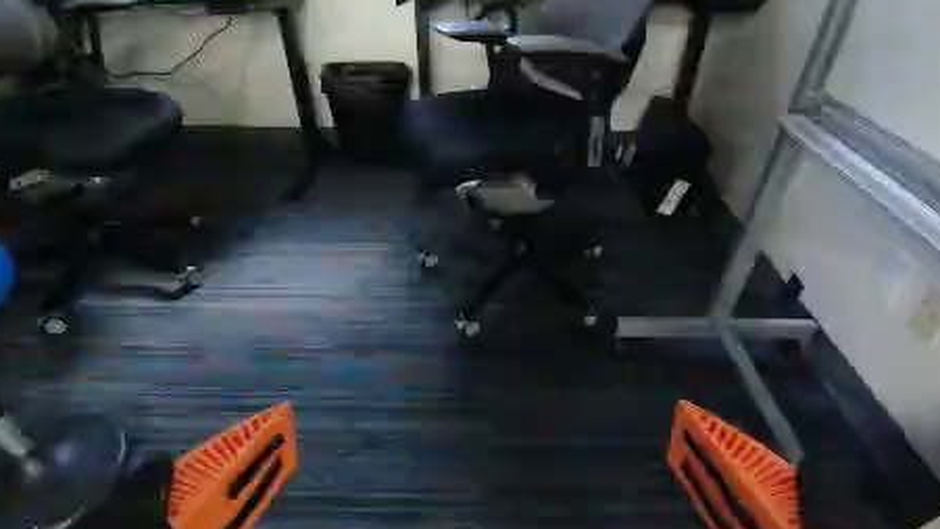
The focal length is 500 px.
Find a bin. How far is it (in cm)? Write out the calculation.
Position in the image: (367, 107)
Edge pixels: (365, 61), (365, 159)
Size in the image = 159 - 61 = 98 px
Actual size ≈ 41.2 cm
Depth = focal length * actual size / size in the image = 500 * 41.2 / 98 = 210.2 cm
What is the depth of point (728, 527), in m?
0.143
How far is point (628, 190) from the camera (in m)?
2.135
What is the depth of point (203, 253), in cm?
174.9
